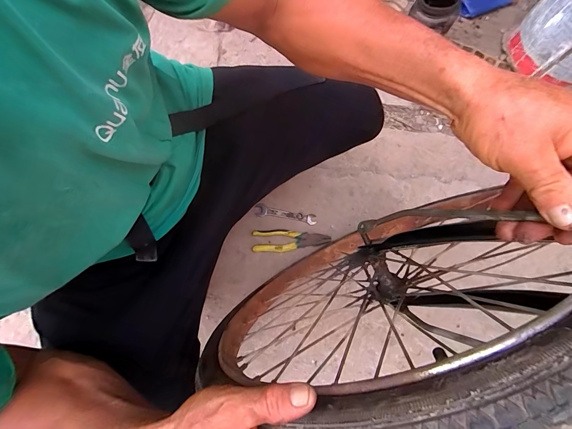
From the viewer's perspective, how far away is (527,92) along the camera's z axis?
0.626 feet

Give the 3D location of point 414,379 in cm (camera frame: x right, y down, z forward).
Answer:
(8.8, 11.3, 20.2)

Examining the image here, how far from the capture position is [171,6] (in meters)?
0.238

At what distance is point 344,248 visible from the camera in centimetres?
70.5

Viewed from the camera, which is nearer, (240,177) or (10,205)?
(10,205)

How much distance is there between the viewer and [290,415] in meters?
0.213

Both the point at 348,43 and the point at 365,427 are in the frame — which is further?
the point at 348,43

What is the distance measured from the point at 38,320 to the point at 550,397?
0.534 metres

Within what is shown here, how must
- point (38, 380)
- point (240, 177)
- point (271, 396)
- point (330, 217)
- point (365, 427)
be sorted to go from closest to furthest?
point (365, 427) < point (271, 396) < point (38, 380) < point (240, 177) < point (330, 217)

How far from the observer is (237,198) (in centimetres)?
49.0

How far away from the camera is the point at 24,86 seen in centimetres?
16.1

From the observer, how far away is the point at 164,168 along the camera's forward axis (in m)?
0.405

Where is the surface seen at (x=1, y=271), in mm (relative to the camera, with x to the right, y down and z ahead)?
(-210, 42, 218)

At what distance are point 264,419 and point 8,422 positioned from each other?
259 mm

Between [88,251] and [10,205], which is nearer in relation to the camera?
[10,205]

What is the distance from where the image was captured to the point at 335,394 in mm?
223

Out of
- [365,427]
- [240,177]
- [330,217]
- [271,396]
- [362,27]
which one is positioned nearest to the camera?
[365,427]

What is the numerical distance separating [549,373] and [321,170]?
68.6cm

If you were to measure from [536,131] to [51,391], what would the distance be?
468 millimetres

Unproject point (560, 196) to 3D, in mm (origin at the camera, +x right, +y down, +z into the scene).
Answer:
(179, -12, 194)

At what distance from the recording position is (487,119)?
204 millimetres

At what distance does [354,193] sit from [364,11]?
0.567 meters

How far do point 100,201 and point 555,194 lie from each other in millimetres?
371
